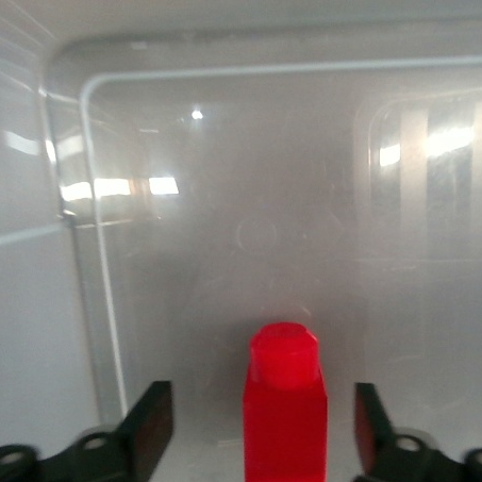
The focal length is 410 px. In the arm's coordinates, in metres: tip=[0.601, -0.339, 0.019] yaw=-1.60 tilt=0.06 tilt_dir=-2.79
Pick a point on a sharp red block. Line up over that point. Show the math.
Sharp red block: at (284, 420)
Where the gripper would land: (262, 415)
Gap right in the image: about 0.009 m
Gap up in the image: about 0.005 m
Image right, in the arm's axes = (cos(yaw), sin(yaw)) = (cos(-1.60), sin(-1.60)) = (-0.029, -1.000)
Image up, in the arm's axes = (-sin(yaw), cos(yaw)) = (1.000, -0.029)
Move = gap right * image right + gap up * image up = 0.009 * (-0.029, -1.000) + 0.005 * (1.000, -0.029) = (0.005, -0.009) m
Goal = tip + move = (0.601, -0.339) + (0.005, -0.009) = (0.606, -0.348) m
Distance to move = sqrt(0.005^2 + (-0.009)^2) = 0.010 m
Already lined up (within 0.02 m)? 0.010 < 0.02, so yes
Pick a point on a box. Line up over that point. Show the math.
Box: at (95, 213)
Where the gripper would land: (262, 415)
Gap right in the image: about -0.068 m
Gap up in the image: about 0.081 m
Image right, in the arm's axes = (cos(yaw), sin(yaw)) = (cos(-1.60), sin(-1.60)) = (-0.029, -1.000)
Image up, in the arm's axes = (-sin(yaw), cos(yaw)) = (1.000, -0.029)
Move = gap right * image right + gap up * image up = -0.068 * (-0.029, -1.000) + 0.081 * (1.000, -0.029) = (0.083, 0.066) m
Goal = tip + move = (0.601, -0.339) + (0.083, 0.066) = (0.684, -0.273) m
Distance to move = sqrt(0.083^2 + 0.066^2) = 0.106 m
Already lined up (within 0.02 m)? 0.106 >= 0.02, so no
